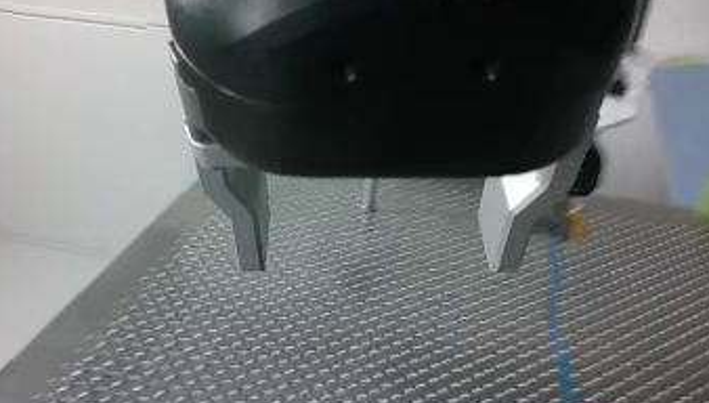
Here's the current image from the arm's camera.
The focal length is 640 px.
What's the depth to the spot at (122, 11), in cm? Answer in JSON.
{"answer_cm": 154.5}
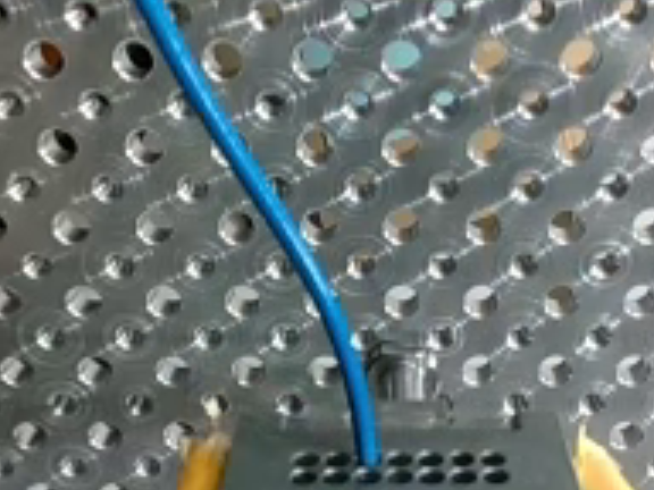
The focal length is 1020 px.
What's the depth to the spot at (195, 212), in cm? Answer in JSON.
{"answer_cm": 25.3}
